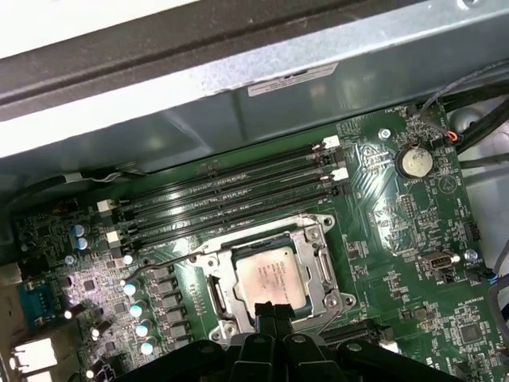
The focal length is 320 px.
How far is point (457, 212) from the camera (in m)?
0.211
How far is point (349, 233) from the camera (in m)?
0.212
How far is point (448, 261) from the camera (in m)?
0.200
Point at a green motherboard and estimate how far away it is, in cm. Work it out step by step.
Pixel: (374, 178)
Edges: (78, 324), (478, 236)
Apparent span = sqrt((478 - 78)**2 + (324 - 236)**2) = 410 px
Actual span ~ 27.6 cm
Depth = focal length * actual span / apparent span = 320 * 27.6 / 410 = 21.5 cm
